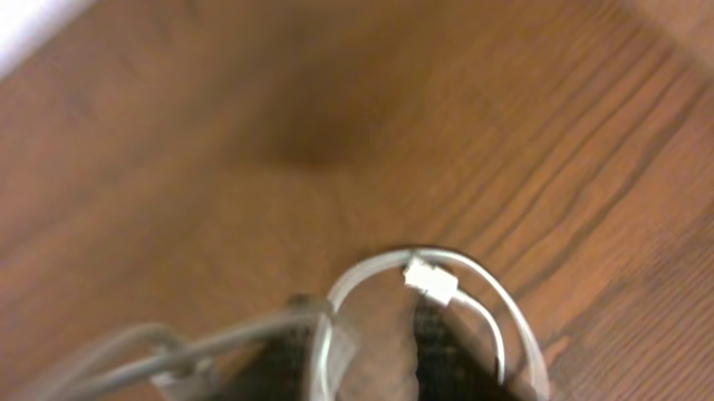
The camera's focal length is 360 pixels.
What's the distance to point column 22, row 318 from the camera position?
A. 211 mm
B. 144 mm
A
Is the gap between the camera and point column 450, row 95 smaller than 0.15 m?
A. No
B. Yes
A
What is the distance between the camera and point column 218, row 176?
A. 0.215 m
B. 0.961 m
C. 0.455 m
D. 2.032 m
A
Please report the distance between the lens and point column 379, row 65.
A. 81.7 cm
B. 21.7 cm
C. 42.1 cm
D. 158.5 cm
B
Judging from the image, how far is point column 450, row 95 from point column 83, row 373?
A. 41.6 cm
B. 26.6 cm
B
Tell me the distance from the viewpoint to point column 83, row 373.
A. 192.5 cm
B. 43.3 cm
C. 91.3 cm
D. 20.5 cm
D
